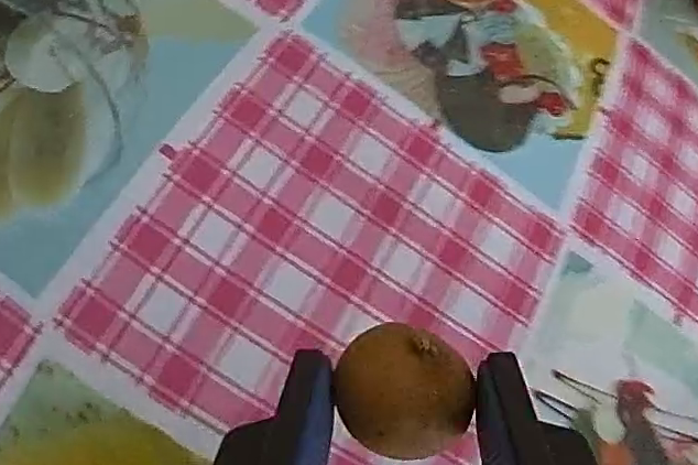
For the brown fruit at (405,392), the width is 1.0 in.
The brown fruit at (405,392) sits 4.4 in from the camera.
